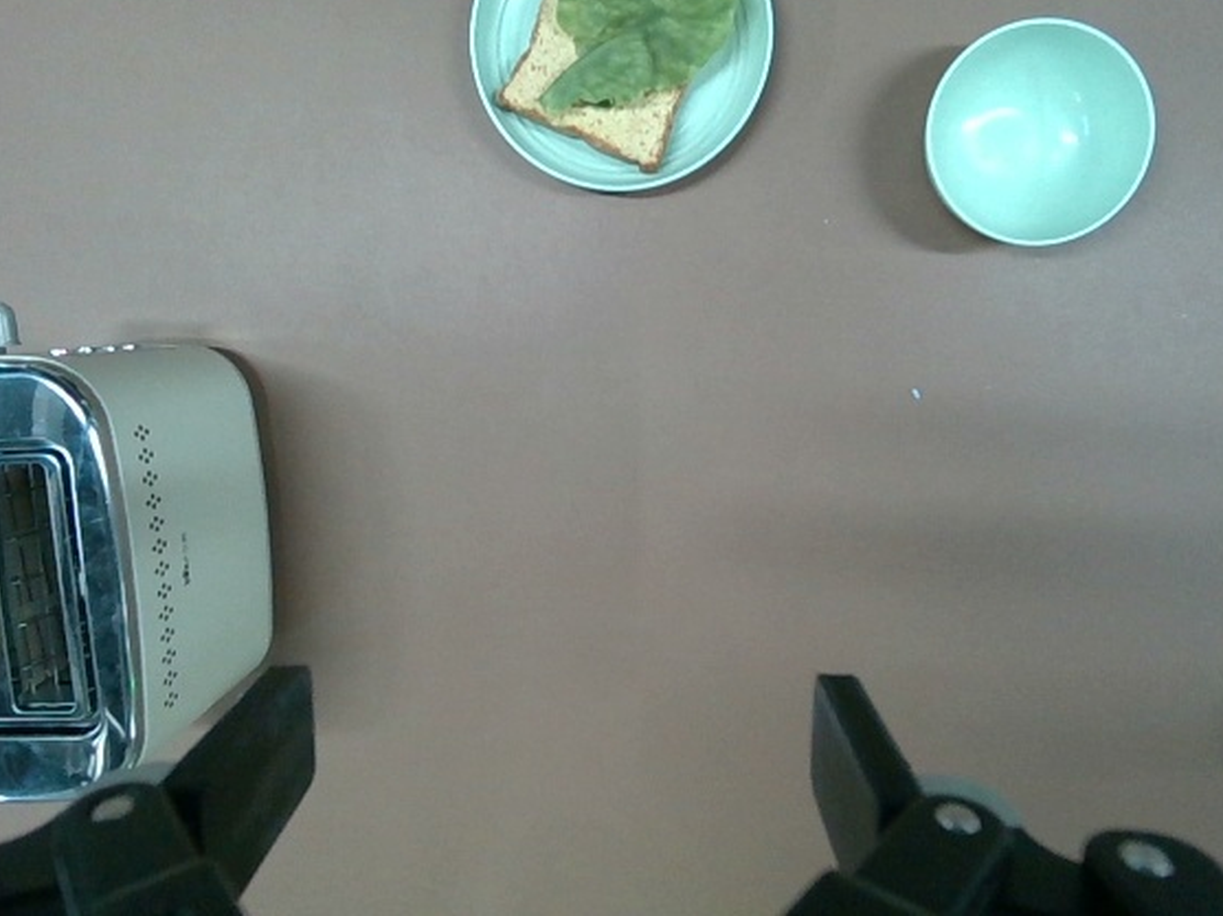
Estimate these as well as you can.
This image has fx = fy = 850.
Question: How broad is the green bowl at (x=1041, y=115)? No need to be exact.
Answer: 13 centimeters

